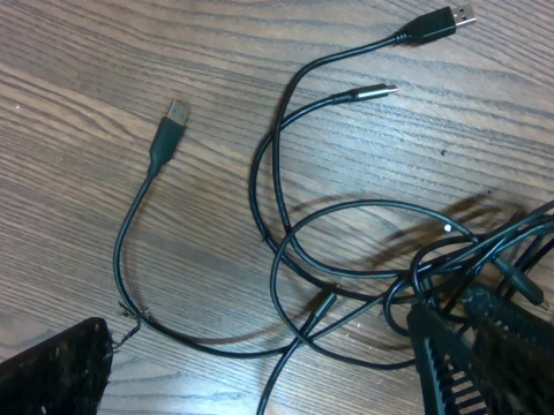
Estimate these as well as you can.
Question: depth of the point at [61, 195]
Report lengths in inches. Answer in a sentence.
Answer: In this image, the depth of the point at [61, 195] is roughly 10.2 inches.

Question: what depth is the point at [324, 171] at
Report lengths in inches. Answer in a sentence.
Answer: The camera is separated from the point at [324, 171] by 10.0 inches.

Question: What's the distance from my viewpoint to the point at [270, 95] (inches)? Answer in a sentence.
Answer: From the lens, the point at [270, 95] is about 9.8 inches away.

